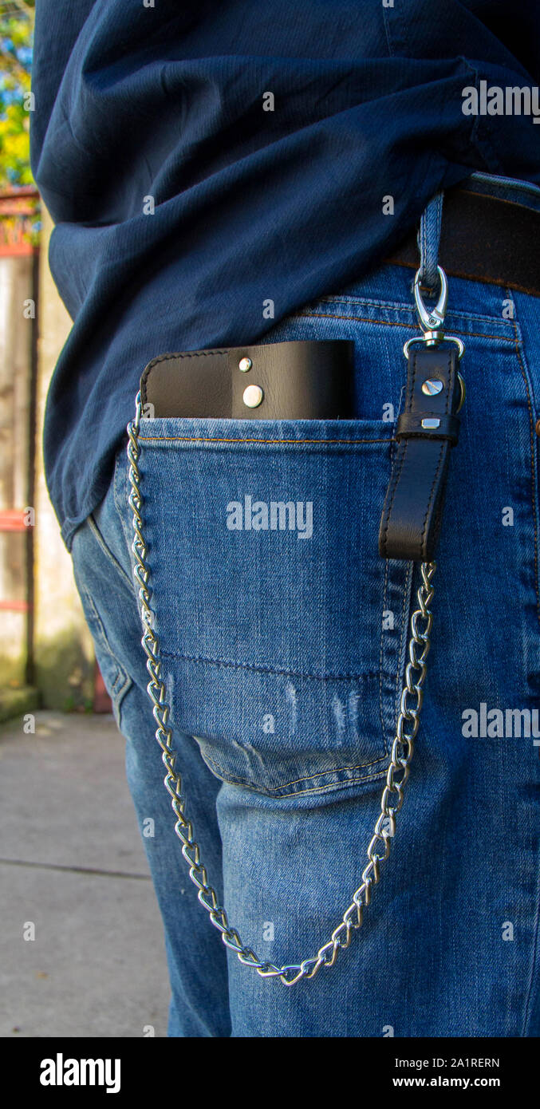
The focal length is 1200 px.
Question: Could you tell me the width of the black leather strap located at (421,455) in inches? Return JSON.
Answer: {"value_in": 1.2}

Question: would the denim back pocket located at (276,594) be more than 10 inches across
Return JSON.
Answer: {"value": false}

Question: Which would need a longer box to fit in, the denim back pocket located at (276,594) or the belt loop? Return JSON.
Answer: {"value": "denim back pocket"}

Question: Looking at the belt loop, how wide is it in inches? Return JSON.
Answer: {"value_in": 0.5}

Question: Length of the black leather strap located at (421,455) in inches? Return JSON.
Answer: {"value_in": 4.6}

